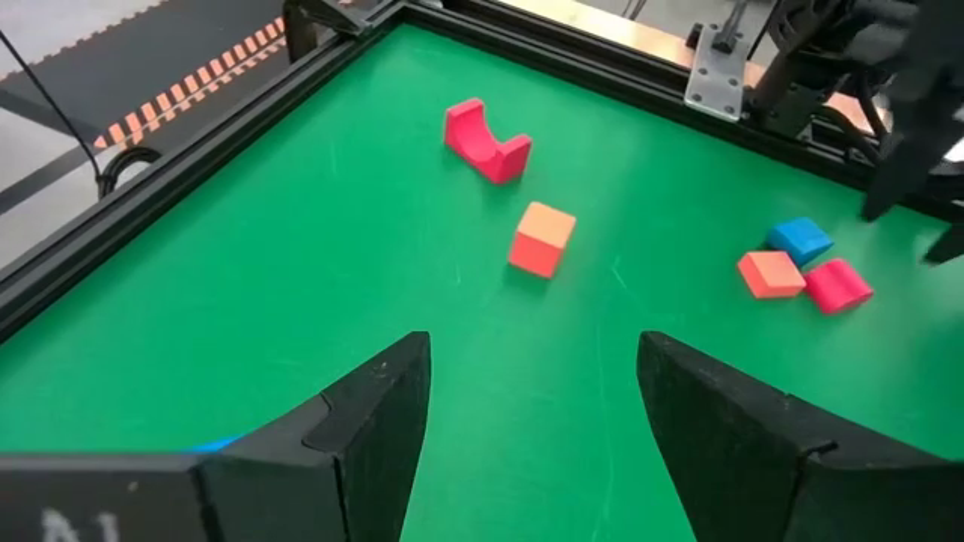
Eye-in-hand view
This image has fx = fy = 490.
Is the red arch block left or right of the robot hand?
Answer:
Left.
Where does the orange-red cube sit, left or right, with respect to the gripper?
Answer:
Right.
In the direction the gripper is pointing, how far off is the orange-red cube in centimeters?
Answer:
18.7 centimeters.
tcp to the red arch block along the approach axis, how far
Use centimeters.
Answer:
28.6 centimeters.
